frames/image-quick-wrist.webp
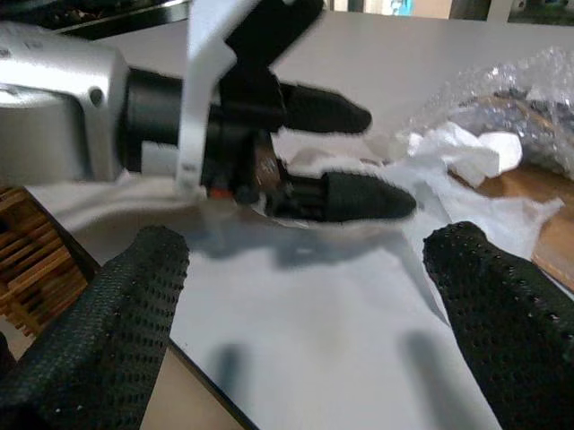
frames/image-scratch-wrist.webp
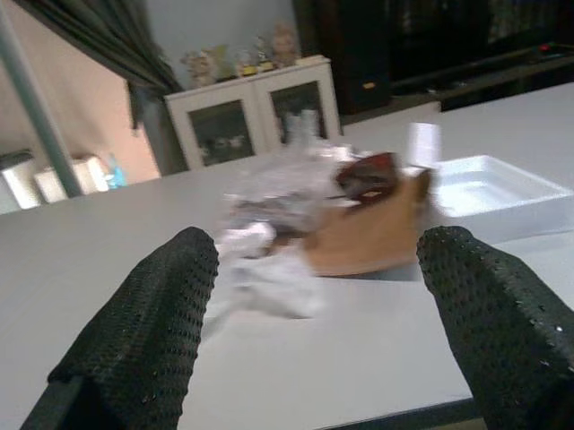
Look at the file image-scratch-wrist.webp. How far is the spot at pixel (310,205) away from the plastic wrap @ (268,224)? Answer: 46 millimeters
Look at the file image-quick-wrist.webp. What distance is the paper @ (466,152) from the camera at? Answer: 200 millimeters
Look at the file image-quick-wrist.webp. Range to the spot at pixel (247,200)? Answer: 151 millimeters
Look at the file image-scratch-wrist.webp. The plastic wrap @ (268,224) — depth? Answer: 354 millimeters
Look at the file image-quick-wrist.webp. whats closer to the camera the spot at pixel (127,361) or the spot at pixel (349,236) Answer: The spot at pixel (127,361)
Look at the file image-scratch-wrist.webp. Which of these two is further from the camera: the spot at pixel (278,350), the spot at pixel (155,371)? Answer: The spot at pixel (278,350)
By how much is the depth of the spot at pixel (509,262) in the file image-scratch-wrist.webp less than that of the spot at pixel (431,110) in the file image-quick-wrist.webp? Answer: 190 millimeters
